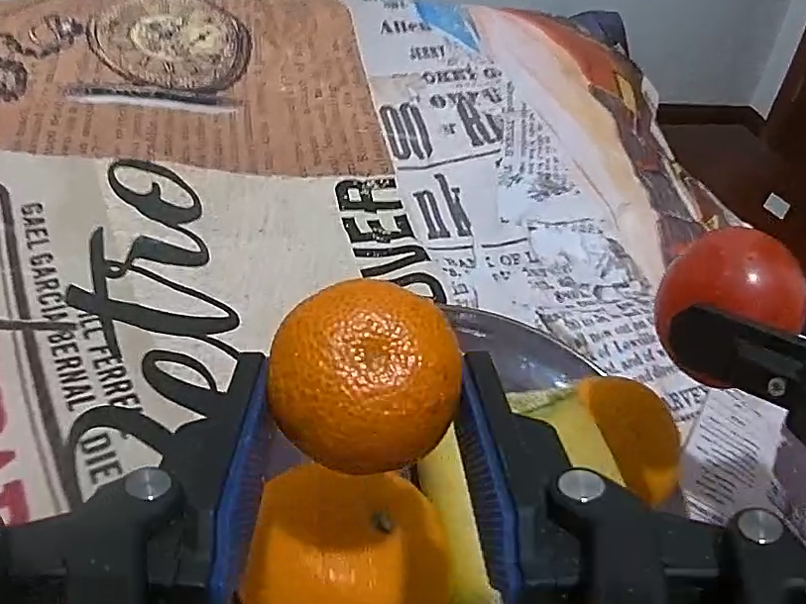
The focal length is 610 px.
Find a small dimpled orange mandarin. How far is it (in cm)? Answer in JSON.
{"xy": [364, 360], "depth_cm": 10.0}
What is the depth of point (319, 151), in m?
0.407
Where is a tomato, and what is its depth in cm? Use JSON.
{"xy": [739, 270], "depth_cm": 14.7}
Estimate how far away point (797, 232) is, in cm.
150.4
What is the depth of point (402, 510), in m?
0.162
